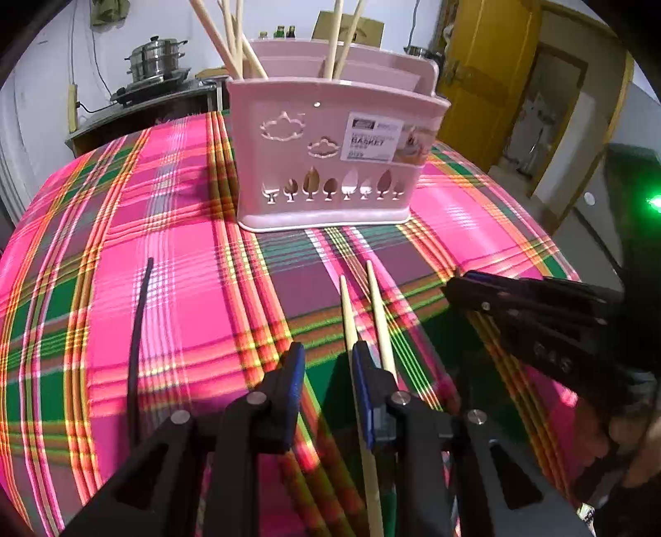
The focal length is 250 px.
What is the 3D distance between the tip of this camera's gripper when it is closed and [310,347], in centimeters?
0.9

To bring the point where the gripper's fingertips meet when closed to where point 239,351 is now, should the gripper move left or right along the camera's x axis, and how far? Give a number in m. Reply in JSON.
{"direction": "left", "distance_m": 0.046}

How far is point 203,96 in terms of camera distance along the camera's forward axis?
0.739 metres

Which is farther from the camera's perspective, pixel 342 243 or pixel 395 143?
pixel 342 243

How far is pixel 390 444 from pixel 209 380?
0.093 meters

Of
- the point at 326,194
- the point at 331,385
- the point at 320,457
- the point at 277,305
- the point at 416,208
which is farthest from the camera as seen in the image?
the point at 416,208

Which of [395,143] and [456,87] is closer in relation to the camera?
[395,143]

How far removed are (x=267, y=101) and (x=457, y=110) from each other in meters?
1.590

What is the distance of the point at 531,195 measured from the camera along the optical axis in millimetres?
2121

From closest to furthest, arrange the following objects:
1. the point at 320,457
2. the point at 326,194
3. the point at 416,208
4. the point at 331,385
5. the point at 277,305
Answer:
the point at 320,457, the point at 331,385, the point at 277,305, the point at 326,194, the point at 416,208

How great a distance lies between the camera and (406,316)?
0.152 metres

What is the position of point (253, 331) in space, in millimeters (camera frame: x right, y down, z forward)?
(-40, 26, 134)

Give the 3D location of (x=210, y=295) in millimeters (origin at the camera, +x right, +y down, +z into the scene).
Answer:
(-71, 7, 143)

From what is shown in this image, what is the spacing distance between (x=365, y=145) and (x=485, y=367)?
16.4cm

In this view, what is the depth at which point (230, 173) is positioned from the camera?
230 mm

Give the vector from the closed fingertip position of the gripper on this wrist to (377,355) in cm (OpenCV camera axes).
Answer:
(2.9, 0.5, 0.4)

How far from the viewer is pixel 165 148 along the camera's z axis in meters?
0.269

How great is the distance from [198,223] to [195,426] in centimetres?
16.0

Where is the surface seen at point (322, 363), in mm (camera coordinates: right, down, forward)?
(-2, 41, 129)

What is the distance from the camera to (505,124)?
4.196 feet

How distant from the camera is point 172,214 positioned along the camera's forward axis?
0.607 ft

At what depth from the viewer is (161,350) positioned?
0.387ft

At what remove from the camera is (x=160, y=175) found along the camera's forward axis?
223 millimetres

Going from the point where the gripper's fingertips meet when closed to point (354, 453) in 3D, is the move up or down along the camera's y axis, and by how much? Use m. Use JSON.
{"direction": "down", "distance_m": 0.047}

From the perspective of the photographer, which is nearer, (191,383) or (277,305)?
(191,383)

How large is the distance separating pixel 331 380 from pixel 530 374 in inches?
5.85

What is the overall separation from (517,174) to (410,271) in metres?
3.899
